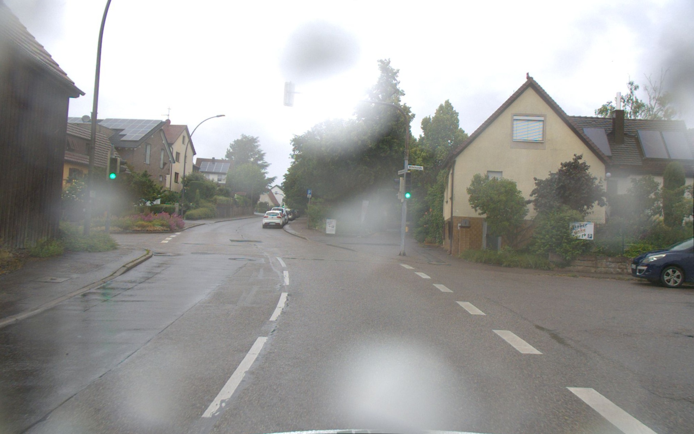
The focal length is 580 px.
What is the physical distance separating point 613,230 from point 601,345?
19.4 meters

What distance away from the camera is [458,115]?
61.9 meters

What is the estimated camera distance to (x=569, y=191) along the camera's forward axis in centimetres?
2274

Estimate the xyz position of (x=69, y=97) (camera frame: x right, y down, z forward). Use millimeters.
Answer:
(-8562, -3362, 17678)

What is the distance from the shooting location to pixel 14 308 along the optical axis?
342 inches

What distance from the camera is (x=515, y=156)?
2675cm

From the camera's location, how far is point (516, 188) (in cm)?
2411

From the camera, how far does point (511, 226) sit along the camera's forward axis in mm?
23441

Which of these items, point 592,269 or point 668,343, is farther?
point 592,269

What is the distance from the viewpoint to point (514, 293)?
1316cm

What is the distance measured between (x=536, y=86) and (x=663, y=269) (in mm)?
11689

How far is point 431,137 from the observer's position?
60489 mm

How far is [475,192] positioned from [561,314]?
14.7 m

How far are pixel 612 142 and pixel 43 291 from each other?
29934mm

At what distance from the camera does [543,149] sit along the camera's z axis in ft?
87.6

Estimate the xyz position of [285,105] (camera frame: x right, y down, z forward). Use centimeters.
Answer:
(-279, -429, 2433)

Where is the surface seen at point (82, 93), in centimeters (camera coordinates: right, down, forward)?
(-823, -349, 1781)

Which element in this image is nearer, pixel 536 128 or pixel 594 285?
pixel 594 285

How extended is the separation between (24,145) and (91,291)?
6.12m

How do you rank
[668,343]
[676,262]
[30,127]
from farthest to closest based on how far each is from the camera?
[676,262]
[30,127]
[668,343]

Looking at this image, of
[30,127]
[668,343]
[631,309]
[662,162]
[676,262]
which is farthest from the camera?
[662,162]

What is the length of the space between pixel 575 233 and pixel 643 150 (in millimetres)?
13393
